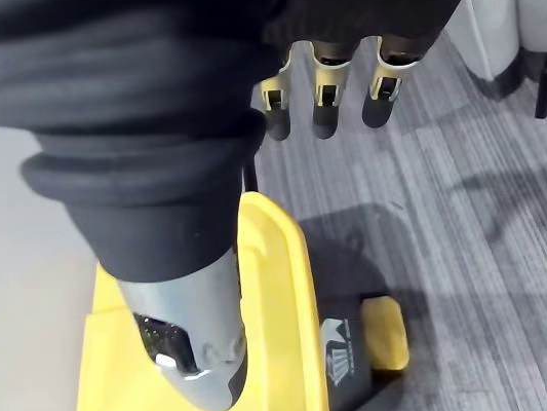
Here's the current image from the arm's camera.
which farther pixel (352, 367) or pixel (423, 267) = pixel (423, 267)
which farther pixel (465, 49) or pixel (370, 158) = pixel (370, 158)
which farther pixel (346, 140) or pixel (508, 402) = pixel (346, 140)
